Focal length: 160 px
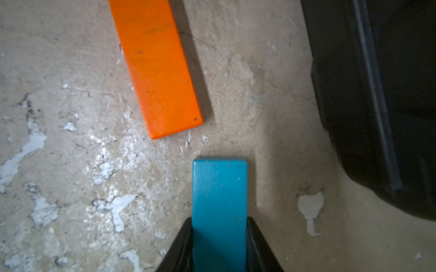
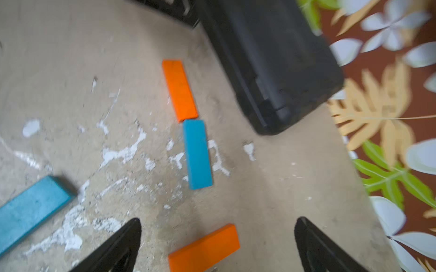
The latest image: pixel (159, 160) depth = 20.4 centimetres
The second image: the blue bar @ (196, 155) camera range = 21.3 centimetres
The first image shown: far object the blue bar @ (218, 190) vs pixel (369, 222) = pixel (369, 222)
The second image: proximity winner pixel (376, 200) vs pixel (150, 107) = pixel (150, 107)
